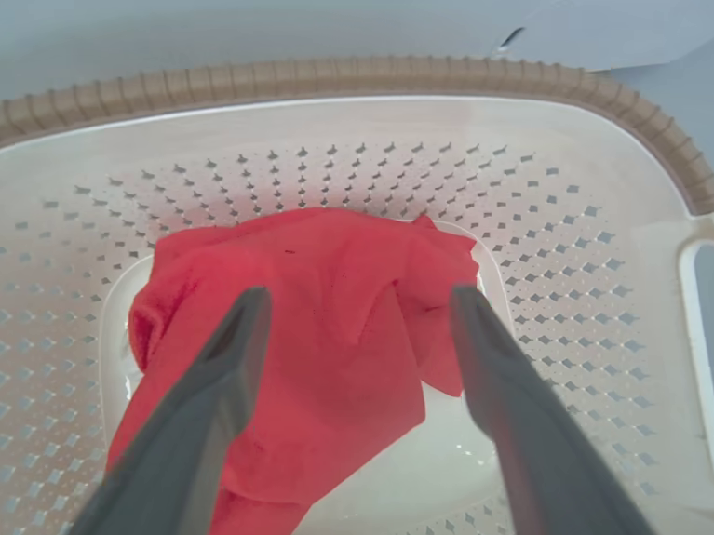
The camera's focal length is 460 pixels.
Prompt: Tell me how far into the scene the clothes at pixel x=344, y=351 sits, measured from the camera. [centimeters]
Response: 19.9 cm

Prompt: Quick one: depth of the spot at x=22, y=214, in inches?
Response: 6.6 in

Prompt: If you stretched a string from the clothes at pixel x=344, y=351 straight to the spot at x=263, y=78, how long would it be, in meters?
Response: 0.112 m

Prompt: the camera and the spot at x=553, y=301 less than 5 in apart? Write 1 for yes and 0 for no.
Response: 0

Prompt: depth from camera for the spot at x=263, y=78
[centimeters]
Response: 15.7 cm

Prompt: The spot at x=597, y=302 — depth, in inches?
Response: 9.6 in

